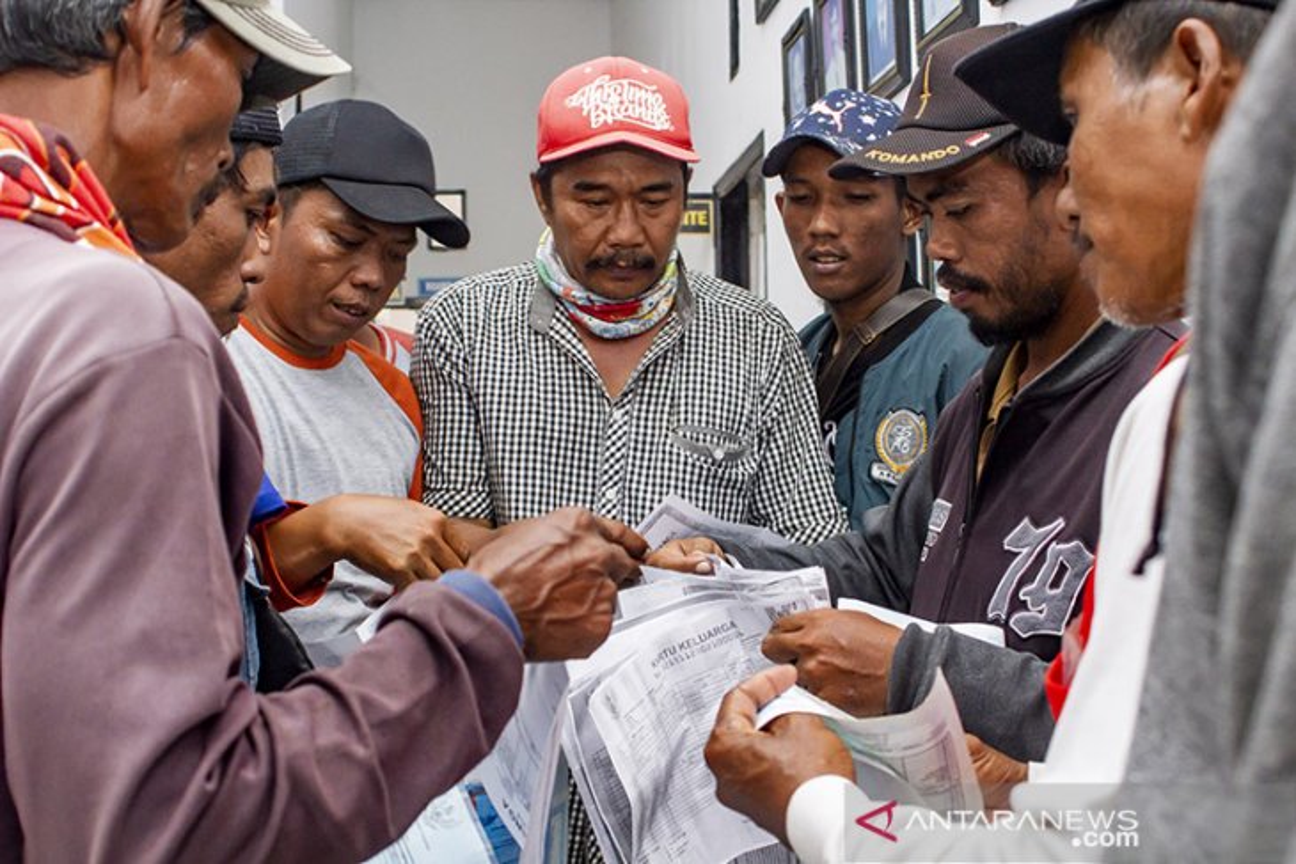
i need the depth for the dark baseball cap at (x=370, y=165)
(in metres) I'd estimate 2.487 m.
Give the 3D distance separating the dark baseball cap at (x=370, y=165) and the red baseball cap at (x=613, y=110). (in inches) I get 12.2 in.
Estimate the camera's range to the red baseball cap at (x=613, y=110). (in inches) Depth: 100.8 in.
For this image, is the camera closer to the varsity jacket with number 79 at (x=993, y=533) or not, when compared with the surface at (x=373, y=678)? nope
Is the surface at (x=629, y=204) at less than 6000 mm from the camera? yep
